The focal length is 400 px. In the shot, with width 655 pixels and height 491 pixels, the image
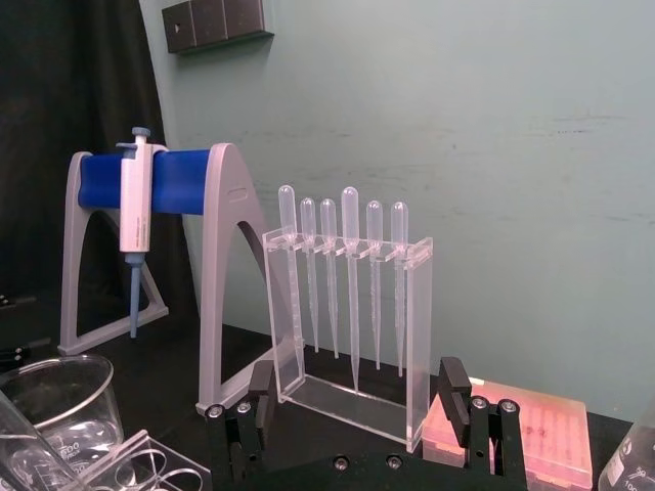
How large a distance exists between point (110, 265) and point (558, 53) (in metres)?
0.959

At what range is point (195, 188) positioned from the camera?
0.420m

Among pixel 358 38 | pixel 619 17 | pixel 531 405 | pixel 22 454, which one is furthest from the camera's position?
pixel 358 38

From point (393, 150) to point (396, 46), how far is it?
0.172 m

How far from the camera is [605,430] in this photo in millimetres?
372

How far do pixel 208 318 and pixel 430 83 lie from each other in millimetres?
515

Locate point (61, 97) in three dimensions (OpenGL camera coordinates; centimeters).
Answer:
(-53.5, 30.1, -80.7)

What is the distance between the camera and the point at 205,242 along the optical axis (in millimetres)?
401

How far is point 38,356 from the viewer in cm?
40.0

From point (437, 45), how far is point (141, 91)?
65.8 cm

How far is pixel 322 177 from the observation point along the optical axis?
32.04 inches

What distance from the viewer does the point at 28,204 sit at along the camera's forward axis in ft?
2.572

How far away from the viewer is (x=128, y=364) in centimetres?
53.7

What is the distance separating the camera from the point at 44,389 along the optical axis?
305mm

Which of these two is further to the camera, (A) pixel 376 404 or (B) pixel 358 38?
(B) pixel 358 38

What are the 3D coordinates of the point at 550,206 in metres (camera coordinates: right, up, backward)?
(0.342, 0.062, -0.614)

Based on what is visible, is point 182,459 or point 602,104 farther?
point 602,104

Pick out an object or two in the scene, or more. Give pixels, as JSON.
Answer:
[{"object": "beaker", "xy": [56, 403]}, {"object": "dropper holder", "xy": [348, 317]}]
